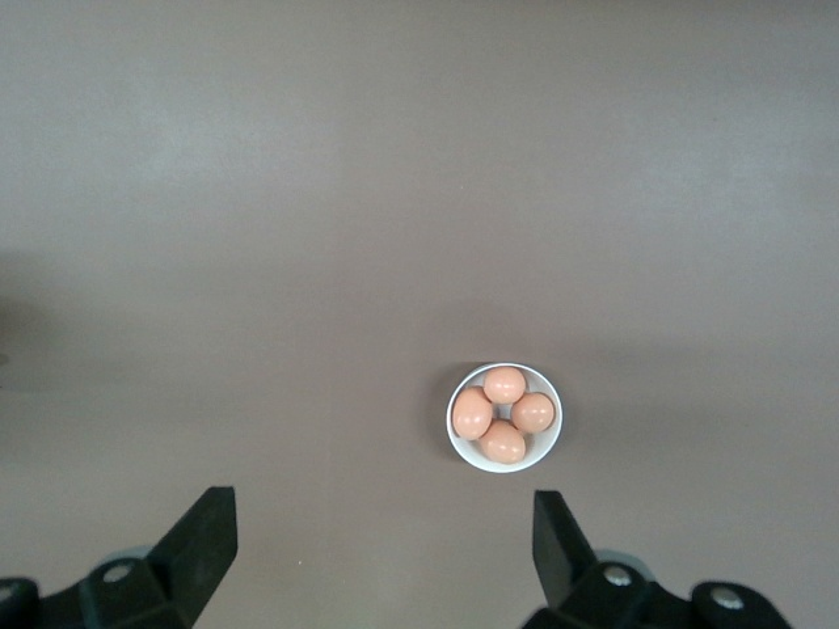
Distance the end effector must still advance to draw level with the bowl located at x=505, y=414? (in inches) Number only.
14.5
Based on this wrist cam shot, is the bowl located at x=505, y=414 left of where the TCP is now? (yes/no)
no
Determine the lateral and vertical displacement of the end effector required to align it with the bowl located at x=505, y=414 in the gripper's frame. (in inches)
right: 4.0; down: 3.5
